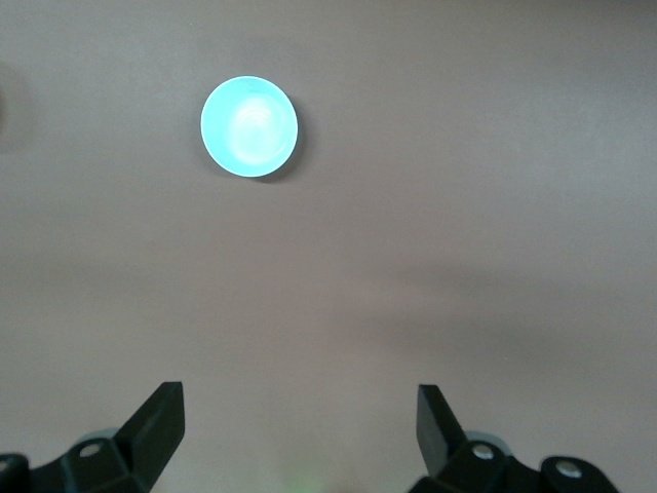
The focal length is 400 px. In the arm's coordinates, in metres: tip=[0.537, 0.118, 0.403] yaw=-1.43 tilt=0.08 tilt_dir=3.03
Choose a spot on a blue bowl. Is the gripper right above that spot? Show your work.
Blue bowl: at (249, 125)
Spot straight below the gripper: (326, 235)
Error right in the image ≈ -0.099 m
Error up in the image ≈ 0.148 m
Image right, in the arm's axes = (cos(yaw), sin(yaw)) = (cos(-1.43), sin(-1.43)) = (0.140, -0.990)
Image up, in the arm's axes = (-sin(yaw), cos(yaw)) = (0.990, 0.140)
Move = error right · image right + error up · image up = -0.099 · (0.140, -0.990) + 0.148 · (0.990, 0.140) = (0.133, 0.119) m
Goal = tip + move = (0.537, 0.118) + (0.133, 0.119) = (0.670, 0.237) m
Distance to move = √(0.133² + 0.119²) = 0.178 m
Lined up (within 0.02 m)? 0.178 ≥ 0.02, so no
